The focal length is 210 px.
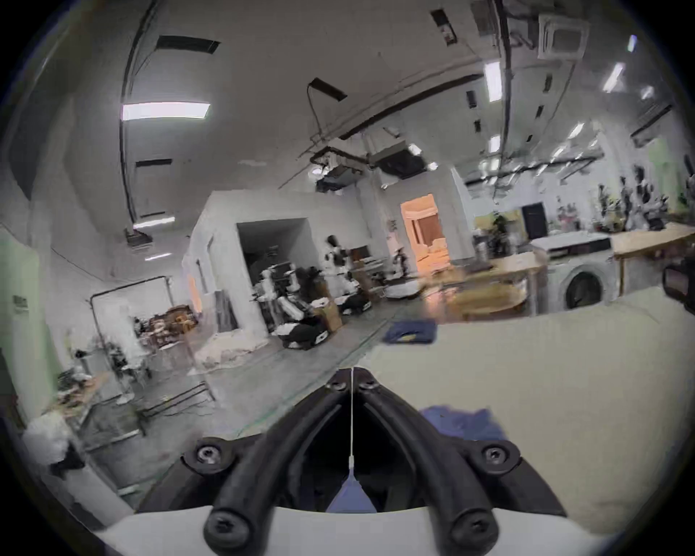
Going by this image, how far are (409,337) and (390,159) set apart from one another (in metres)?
5.188

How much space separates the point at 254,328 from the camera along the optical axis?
369.3 cm

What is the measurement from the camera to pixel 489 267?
4.499 feet

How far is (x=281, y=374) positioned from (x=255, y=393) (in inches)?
16.94

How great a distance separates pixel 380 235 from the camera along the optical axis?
20.662 feet

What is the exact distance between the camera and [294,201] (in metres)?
4.883

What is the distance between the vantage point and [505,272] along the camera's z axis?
3.862 ft

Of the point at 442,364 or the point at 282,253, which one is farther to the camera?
the point at 282,253

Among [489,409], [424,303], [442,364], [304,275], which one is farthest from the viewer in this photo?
[304,275]

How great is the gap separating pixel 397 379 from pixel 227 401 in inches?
81.46

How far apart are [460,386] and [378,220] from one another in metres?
6.085

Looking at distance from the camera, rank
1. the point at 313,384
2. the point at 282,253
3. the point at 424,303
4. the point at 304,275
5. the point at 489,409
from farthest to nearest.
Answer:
1. the point at 282,253
2. the point at 304,275
3. the point at 424,303
4. the point at 313,384
5. the point at 489,409

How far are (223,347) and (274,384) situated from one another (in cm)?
163.2

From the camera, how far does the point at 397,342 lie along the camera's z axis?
1019mm

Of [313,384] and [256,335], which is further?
[256,335]

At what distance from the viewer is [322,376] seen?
1992 millimetres

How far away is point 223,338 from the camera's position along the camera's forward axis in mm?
3142

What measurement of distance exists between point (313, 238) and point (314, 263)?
2.173ft

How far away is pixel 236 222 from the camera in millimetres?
3771

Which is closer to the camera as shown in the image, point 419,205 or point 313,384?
point 313,384

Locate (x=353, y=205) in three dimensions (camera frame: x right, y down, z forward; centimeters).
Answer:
(17.3, -238.8, 648.6)

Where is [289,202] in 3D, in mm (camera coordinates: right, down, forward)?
(-1452, -1903, 4777)

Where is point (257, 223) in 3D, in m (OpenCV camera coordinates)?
(-2.019, -1.243, 4.232)
